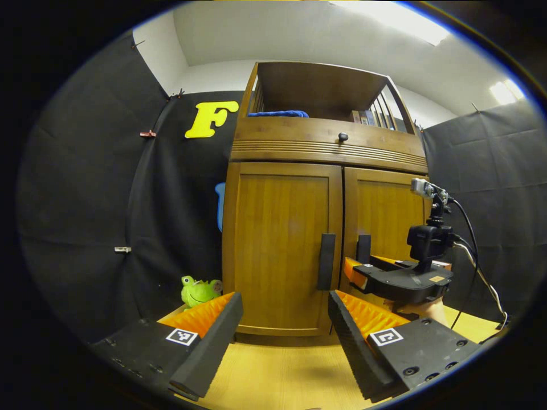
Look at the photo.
- What distance separates the green frog toy at pixel (199, 291) from the camera?
A: 0.262 m
B: 0.473 m
- B
- What distance separates the cabinet at pixel (320, 227) from the camera?
A: 0.278 m
B: 0.411 m
- B
- How much deeper does point (196, 115) sit in the image than point (407, 176)?
A: 1.453 m
B: 0.523 m
C: 0.872 m
- B
- Give me the direct distance from the cabinet at pixel (320, 227) to the green frog toy at pixel (199, 291).
A: 0.221 m
B: 0.423 m
C: 0.116 m
D: 0.808 m
- B
